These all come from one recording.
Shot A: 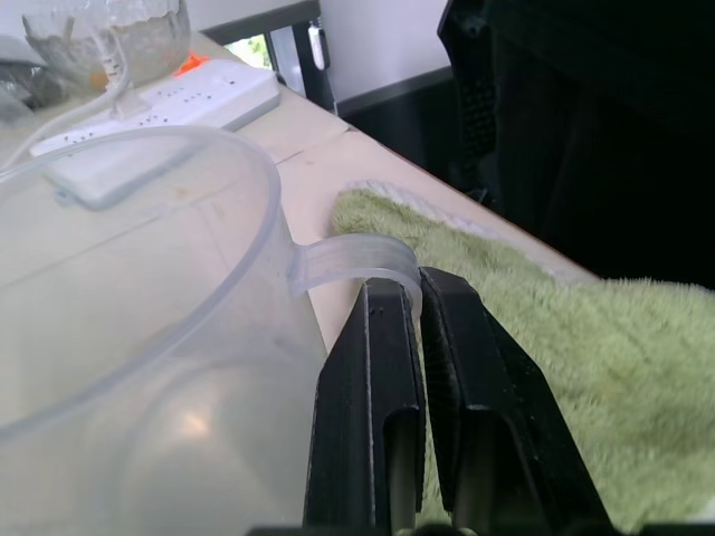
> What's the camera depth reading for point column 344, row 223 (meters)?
0.220
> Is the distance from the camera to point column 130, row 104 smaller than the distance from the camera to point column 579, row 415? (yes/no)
No
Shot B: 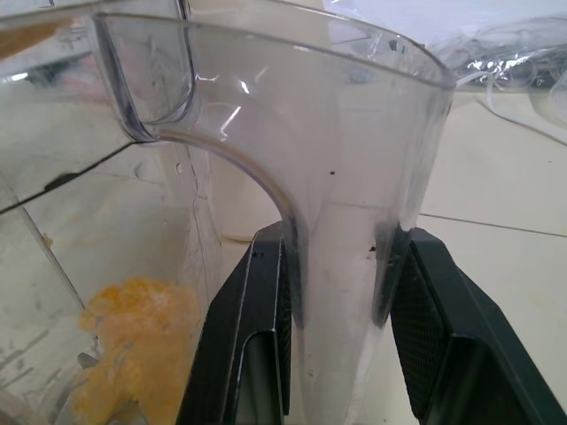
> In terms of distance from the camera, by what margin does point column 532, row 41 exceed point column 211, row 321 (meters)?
0.347
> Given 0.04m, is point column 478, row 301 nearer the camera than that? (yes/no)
No
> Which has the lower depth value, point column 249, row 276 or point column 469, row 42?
point column 249, row 276
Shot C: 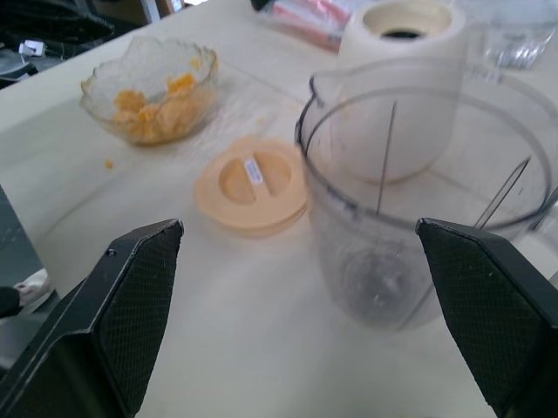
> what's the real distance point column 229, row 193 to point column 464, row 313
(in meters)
0.288
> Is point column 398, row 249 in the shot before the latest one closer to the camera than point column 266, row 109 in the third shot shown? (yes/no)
Yes
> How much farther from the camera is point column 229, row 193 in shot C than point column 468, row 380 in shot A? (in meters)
0.287
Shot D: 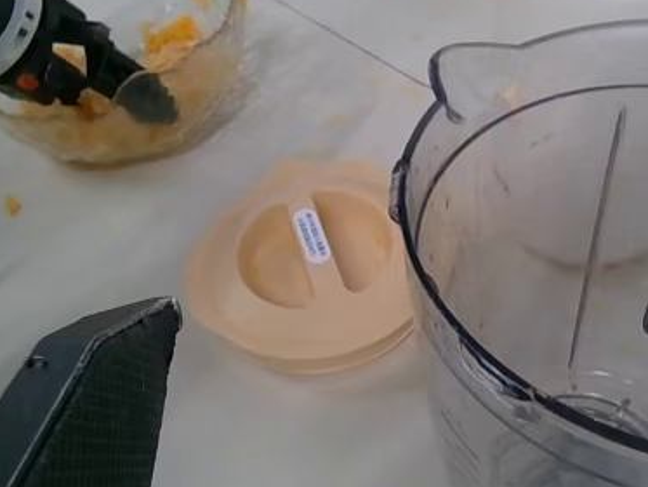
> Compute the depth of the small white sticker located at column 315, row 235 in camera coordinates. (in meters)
0.314
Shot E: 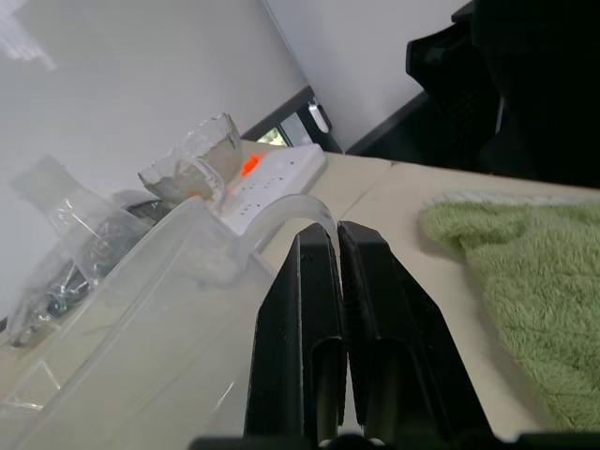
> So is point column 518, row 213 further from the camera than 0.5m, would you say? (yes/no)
No
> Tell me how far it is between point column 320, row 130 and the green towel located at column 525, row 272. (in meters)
0.768
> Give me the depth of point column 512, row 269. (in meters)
0.166
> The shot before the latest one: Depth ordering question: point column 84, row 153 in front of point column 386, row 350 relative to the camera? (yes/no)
No
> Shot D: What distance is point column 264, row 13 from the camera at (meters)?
0.520
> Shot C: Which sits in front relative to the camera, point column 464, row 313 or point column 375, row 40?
point column 464, row 313
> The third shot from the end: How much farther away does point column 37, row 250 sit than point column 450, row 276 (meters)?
0.270
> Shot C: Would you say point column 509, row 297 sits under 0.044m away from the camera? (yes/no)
No
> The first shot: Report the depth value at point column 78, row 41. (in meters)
0.400
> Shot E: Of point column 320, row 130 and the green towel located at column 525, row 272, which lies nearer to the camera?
green towel located at column 525, row 272
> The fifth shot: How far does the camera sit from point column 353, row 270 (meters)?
0.074
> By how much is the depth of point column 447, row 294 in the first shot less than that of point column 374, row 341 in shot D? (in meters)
0.210
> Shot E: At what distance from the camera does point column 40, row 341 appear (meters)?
0.453
